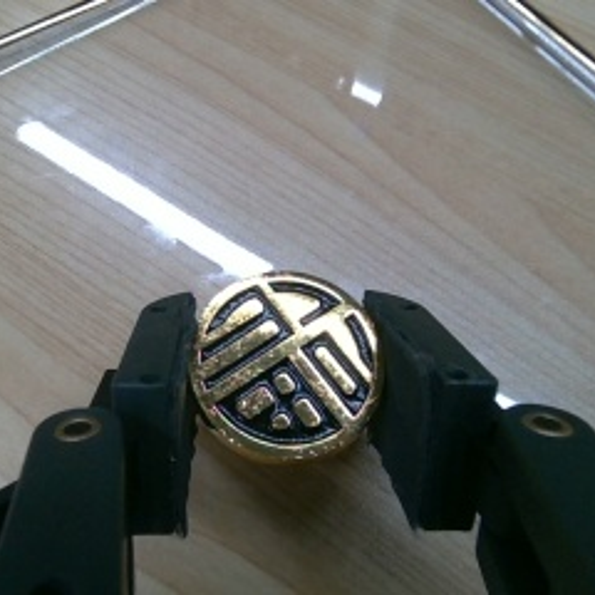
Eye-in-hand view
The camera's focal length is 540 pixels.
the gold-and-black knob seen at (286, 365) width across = 1.1 in
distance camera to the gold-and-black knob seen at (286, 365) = 3.4 in
